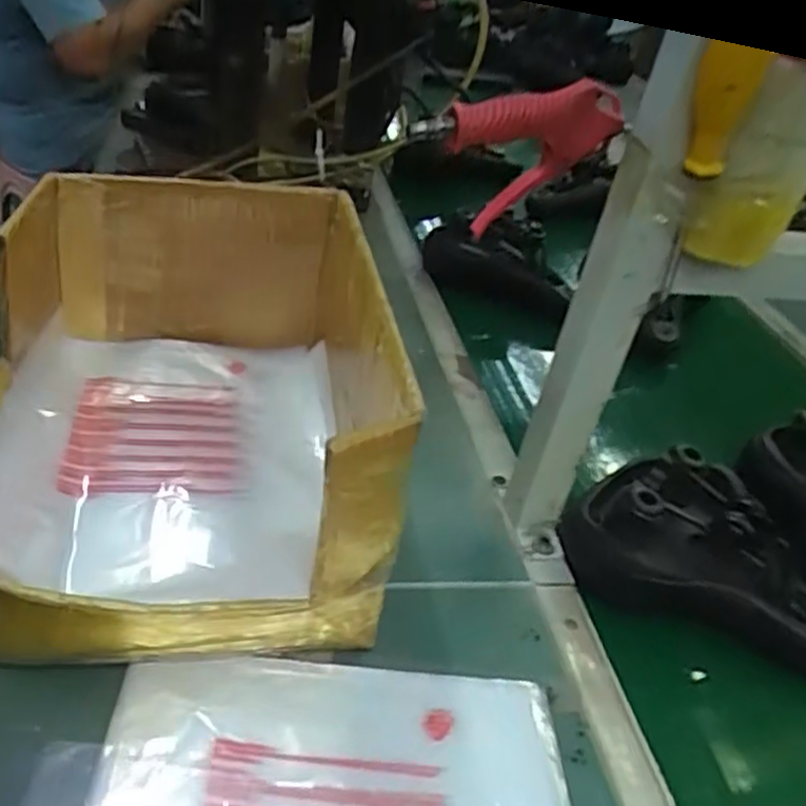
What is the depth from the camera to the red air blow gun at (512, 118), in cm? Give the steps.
Opposite edges: (447, 150), (620, 99)
Actual size across the view: about 12.4 cm
Size in the image = sqrt((620 - 447)^2 + (150 - 99)^2) = 180 px
Focal length: about 770 px
Depth = focal length * actual size / size in the image = 770 * 12.4 / 180 = 53.0 cm
